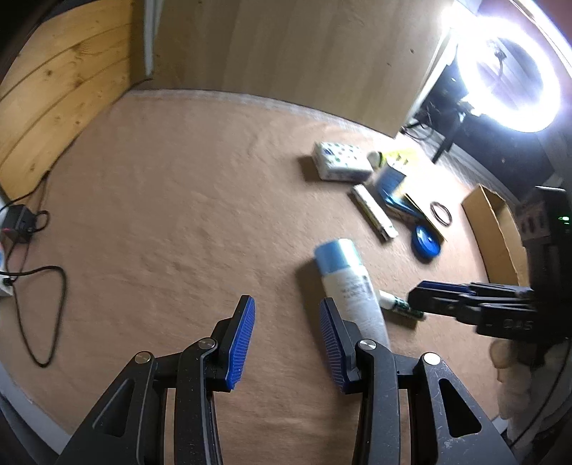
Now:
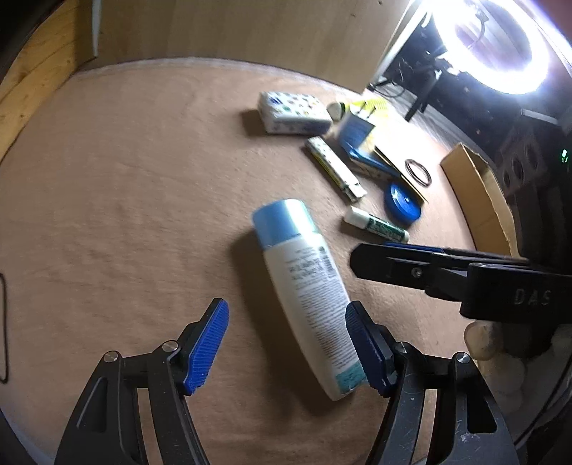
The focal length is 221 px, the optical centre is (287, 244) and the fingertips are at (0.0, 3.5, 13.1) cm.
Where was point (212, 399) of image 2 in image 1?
[272, 387]
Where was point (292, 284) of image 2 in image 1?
[343, 301]
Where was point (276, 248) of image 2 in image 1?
[332, 275]
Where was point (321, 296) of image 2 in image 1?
[362, 311]
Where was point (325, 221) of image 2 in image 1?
[366, 256]
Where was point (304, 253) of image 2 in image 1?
[352, 279]
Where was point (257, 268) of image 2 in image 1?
[316, 289]
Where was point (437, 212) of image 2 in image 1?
[455, 248]
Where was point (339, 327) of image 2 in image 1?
[373, 335]
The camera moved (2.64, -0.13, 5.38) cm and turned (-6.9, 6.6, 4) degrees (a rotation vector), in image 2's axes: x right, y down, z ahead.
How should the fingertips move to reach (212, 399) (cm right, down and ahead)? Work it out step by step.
In image 1: (272, 387)
Lens distortion: too large to triangulate
Estimated depth ≈ 11.3 cm
Right of the camera ≈ -4.9 cm
Down from the camera ≈ 10.1 cm
Offset = (right, down, depth) − fingertips = (-4.9, 10.1, 11.3) − (0.0, 3.5, 13.1) = (-4.9, 6.6, -1.8) cm
Between the fingers? no
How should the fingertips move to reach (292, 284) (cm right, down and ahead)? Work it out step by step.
In image 1: (343, 301)
Lens distortion: too large to triangulate
Estimated depth ≈ 13.4 cm
Right of the camera = (x − centre x) × depth / focal length = (292 − 287) × 13.4 / 221 = 0.3 cm
Down from the camera = (y − centre y) × depth / focal length = (284 − 244) × 13.4 / 221 = 2.4 cm
Offset = (right, down, depth) − fingertips = (0.3, 2.4, 13.4) − (0.0, 3.5, 13.1) = (0.3, -1.1, 0.3) cm
Between the fingers? maybe
